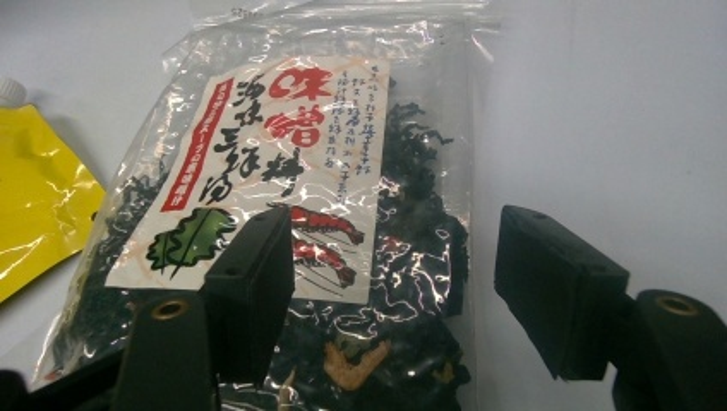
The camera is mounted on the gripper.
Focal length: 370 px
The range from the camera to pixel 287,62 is 7.3 inches.
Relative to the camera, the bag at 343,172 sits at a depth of 5.9 inches.
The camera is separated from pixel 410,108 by 6.5 inches.
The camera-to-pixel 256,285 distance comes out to 2.7 inches.
